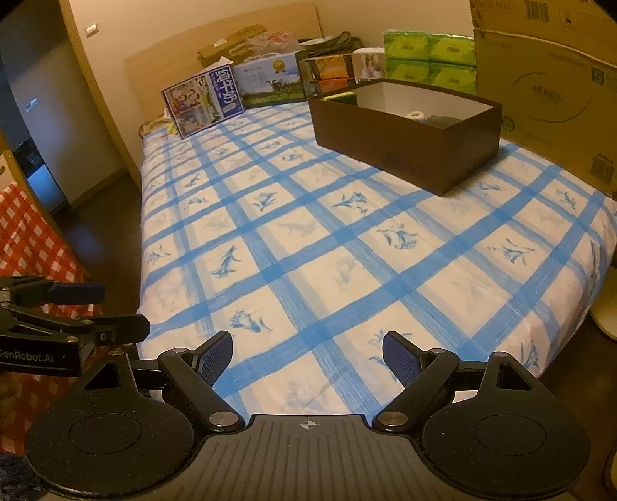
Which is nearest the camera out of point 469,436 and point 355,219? point 469,436
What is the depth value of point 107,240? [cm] 166.2
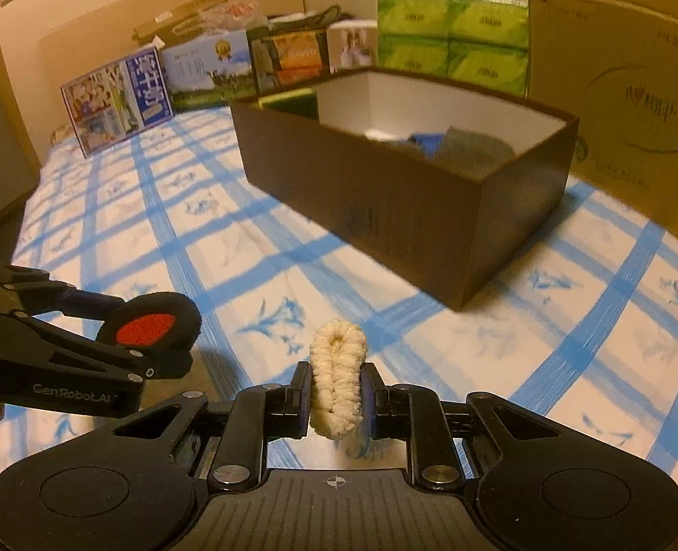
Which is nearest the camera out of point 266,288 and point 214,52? point 266,288
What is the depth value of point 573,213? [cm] 35.6
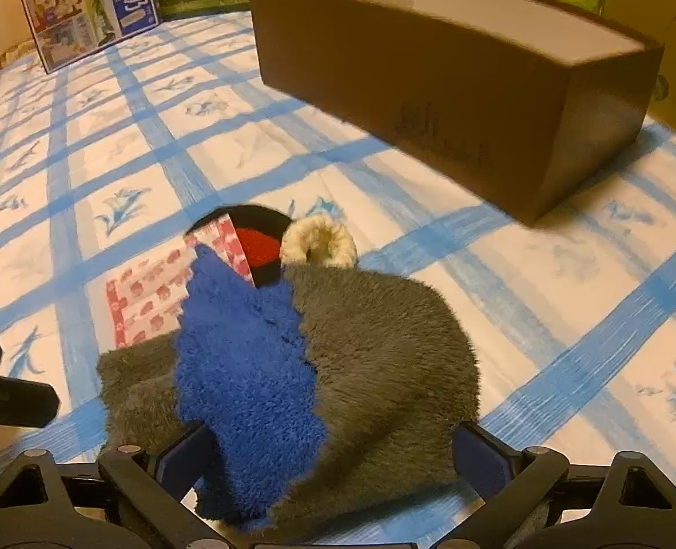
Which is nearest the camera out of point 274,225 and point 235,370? point 235,370
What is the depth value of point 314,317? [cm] 15.7
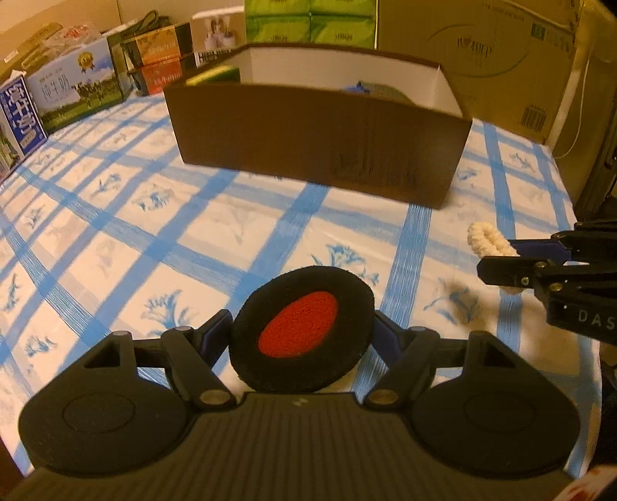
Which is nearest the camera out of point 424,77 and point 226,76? point 226,76
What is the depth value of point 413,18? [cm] 38.2
